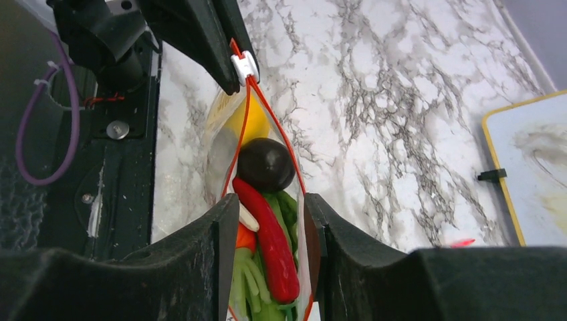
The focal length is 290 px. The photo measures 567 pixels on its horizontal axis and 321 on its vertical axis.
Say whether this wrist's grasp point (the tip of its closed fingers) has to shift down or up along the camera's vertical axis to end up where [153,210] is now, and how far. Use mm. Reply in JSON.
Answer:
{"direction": "down", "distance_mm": 44}

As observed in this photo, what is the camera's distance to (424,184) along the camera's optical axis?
43.6 centimetres

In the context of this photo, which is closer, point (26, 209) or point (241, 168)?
point (241, 168)

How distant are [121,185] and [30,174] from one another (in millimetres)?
111

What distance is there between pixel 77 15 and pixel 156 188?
0.213m

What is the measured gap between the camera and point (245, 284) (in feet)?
0.794

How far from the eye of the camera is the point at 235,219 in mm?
137

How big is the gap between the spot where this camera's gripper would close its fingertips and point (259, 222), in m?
0.131

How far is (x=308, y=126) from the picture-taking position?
0.451 metres

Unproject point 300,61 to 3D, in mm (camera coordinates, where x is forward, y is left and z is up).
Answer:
(501, -26, 174)

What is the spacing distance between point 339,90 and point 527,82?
387mm

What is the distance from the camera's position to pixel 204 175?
15.68 inches

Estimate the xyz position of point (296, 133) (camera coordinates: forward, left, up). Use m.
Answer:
(0.443, -0.017, 0.044)

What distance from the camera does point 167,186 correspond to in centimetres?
38.5

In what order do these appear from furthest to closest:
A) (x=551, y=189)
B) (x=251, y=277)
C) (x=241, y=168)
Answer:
1. (x=551, y=189)
2. (x=241, y=168)
3. (x=251, y=277)

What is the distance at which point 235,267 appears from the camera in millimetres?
242

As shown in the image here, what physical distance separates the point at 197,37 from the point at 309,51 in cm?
39.3

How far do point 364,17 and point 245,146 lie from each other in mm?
417

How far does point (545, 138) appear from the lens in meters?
0.413

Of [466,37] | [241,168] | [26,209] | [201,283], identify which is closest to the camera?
[201,283]

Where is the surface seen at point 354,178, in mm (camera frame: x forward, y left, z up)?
(425, -100, -23)

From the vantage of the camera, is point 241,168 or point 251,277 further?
point 241,168

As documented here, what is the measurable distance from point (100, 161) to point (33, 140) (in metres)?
0.094

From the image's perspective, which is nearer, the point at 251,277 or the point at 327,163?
the point at 251,277

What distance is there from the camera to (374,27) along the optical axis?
55.9 centimetres

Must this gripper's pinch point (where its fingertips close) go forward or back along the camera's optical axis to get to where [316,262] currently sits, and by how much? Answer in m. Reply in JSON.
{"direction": "back", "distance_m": 0.044}

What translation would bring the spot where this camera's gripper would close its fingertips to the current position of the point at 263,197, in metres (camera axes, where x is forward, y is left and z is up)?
(0.148, 0.016, -0.018)
